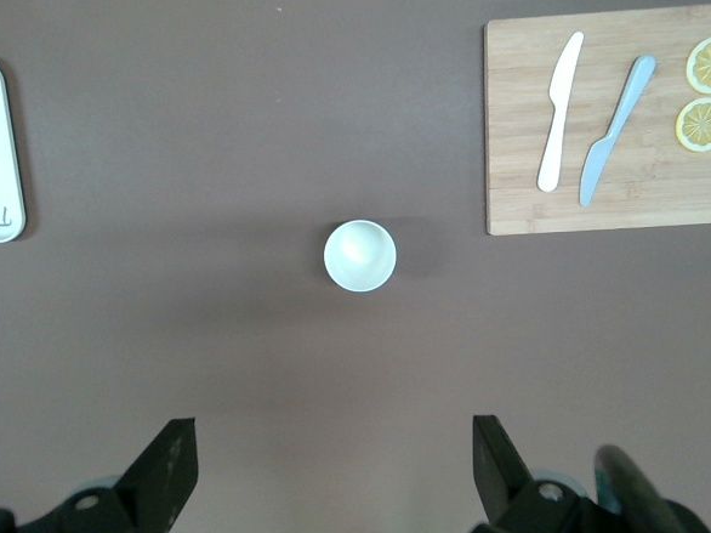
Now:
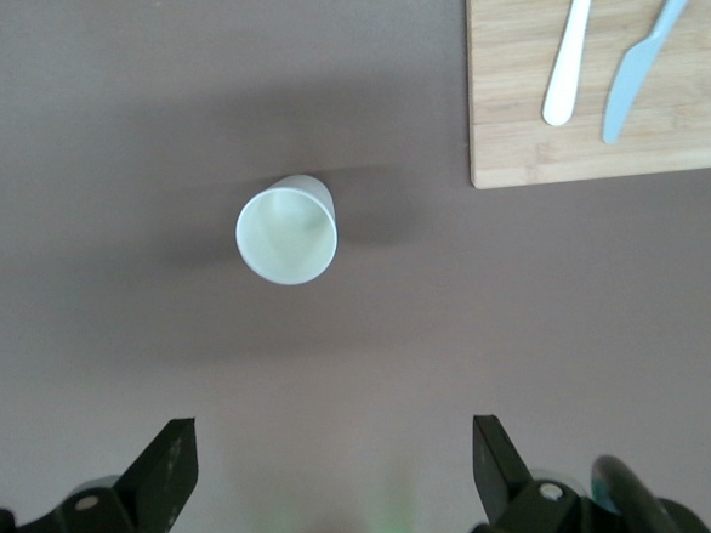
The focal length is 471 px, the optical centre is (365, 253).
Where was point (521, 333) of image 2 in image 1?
[525, 354]
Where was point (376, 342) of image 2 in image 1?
[410, 358]
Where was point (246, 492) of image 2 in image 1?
[286, 501]
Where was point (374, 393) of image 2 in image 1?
[405, 405]
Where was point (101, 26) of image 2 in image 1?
[237, 112]
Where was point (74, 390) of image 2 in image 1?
[155, 393]
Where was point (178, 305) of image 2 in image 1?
[256, 319]
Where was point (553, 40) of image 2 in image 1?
[543, 136]
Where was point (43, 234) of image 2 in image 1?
[161, 257]
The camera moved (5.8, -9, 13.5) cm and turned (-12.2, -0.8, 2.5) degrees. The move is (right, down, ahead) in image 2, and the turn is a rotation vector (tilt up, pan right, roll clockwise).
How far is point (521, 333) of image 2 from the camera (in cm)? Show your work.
In image 1: (525, 354)
Lens distortion: small
Corrected for the turn = (525, 354) rotated by (12.2, 0.8, -2.5) degrees = (531, 245)
Parallax in y = 245 − 333 = -88 px
Pixels from centre = 245 − 253 = -8 px
Depth = (focal length × move down − pixels from centre × move ahead) ÷ parallax = (471 × (-9) − (-8) × 13.5) ÷ (-88) = (-4239 − (-108)) ÷ (-88) = -4131 ÷ (-88) = 46.9 cm
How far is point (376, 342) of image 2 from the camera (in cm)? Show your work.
In image 1: (410, 358)
Lens distortion: small
Corrected for the turn = (410, 358) rotated by (12.2, 0.8, -2.5) degrees = (418, 254)
Parallax in y = 254 − 342 = -88 px
Pixels from centre = 254 − 253 = 1 px
Depth = (focal length × move down − pixels from centre × move ahead) ÷ parallax = (471 × (-9) − 1 × 13.5) ÷ (-88) = (-4239 − 13.5) ÷ (-88) = -4252.5 ÷ (-88) = 48.3 cm
